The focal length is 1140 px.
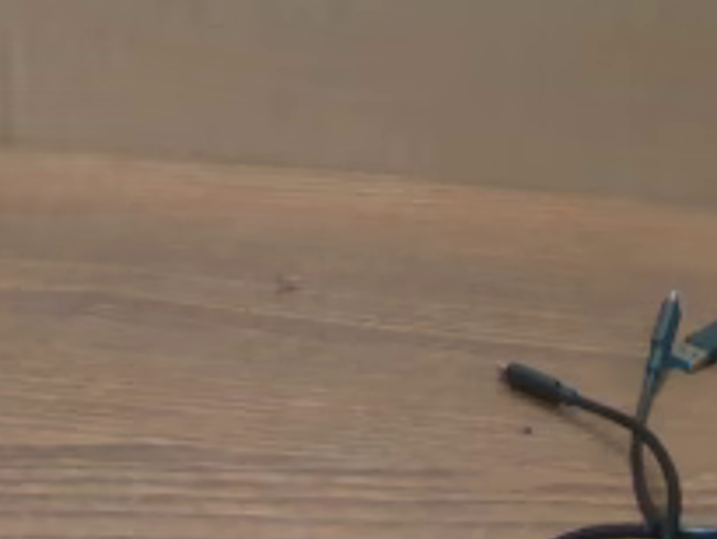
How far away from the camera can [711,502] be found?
0.412m

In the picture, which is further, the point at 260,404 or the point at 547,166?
the point at 547,166

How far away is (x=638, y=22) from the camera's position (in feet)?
1.963

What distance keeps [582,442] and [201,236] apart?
0.716 ft

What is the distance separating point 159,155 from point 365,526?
31.3 centimetres

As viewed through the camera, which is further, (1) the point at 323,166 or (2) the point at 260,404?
(1) the point at 323,166

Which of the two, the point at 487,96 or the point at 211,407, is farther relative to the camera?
the point at 487,96

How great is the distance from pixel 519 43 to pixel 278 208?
0.513 feet

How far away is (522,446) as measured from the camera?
0.431 meters

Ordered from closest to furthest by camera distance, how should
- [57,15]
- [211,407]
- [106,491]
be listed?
[106,491] → [211,407] → [57,15]

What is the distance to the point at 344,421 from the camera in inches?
17.10

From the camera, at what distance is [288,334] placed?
1.595 ft

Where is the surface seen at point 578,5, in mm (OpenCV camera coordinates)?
(116, -140, 594)

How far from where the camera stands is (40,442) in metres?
0.408

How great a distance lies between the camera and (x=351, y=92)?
0.619 metres

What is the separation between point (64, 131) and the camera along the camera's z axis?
63.2 cm

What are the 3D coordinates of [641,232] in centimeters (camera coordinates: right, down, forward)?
(15.1, -2.0, 60.5)

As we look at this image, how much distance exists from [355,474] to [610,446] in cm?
10.1

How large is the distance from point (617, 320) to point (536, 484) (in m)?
0.132

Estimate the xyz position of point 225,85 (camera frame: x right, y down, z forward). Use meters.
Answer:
(-0.073, -0.101, 0.618)

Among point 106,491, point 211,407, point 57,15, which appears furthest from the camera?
point 57,15

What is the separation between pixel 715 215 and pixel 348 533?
1.127ft

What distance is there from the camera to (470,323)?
50.5 centimetres
